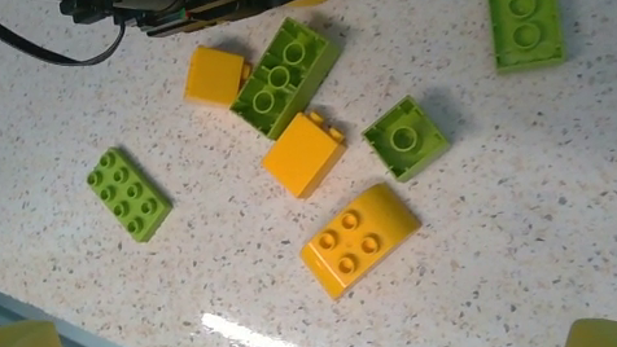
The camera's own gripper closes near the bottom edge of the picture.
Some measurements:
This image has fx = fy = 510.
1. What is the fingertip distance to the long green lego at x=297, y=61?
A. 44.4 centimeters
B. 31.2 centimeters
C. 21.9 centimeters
C.
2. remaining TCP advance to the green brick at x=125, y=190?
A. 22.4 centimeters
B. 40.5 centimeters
A.
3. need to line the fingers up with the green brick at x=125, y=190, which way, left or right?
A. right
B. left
B.
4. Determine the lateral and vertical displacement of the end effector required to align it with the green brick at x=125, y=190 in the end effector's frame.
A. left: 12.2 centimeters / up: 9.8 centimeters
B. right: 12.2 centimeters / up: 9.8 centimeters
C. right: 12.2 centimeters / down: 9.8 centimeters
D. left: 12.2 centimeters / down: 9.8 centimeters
D.
